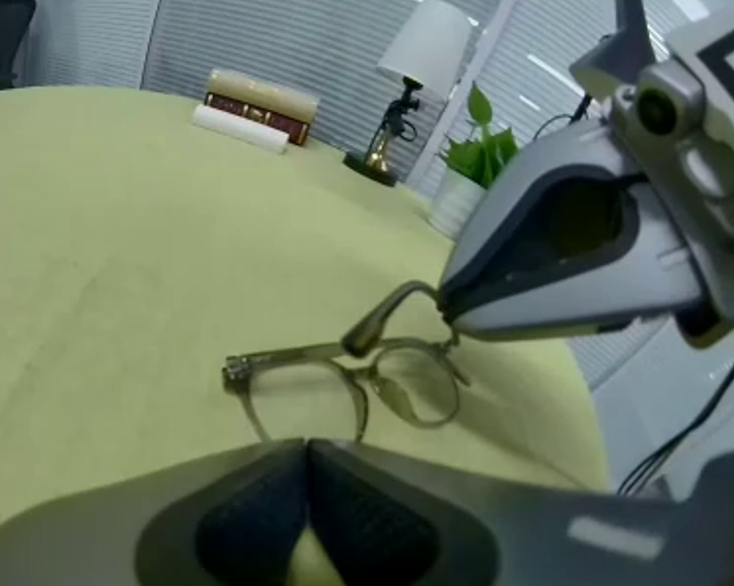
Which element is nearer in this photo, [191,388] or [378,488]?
[378,488]

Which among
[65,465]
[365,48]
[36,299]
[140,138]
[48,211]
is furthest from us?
[365,48]

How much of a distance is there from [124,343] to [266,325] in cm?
7.4

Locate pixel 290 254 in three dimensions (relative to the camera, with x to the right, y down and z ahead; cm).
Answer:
(-5.8, -3.0, 22.1)

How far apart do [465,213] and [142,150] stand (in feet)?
1.519

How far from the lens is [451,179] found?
464 millimetres

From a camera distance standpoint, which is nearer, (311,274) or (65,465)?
(65,465)

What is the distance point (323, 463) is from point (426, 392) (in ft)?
0.324

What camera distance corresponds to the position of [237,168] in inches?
12.39

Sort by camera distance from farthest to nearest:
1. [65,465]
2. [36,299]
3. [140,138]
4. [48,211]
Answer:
1. [140,138]
2. [48,211]
3. [36,299]
4. [65,465]

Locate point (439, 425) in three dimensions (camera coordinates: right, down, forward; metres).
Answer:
(0.043, 0.075, 0.165)

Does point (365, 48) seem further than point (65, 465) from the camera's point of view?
Yes

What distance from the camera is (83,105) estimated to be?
0.917 feet

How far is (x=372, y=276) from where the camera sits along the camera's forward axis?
0.258m

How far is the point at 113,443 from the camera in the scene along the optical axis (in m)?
0.074

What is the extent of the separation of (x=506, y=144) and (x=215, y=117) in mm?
456

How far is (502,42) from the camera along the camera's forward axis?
658 mm

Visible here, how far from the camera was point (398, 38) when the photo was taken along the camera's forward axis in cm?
48.0

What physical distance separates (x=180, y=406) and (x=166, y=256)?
0.101 meters

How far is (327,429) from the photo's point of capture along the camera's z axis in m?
0.127

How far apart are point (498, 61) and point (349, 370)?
3.071 feet

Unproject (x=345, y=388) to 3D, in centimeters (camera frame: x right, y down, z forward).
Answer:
(-1.0, 4.9, 15.0)

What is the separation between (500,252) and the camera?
13.7 cm
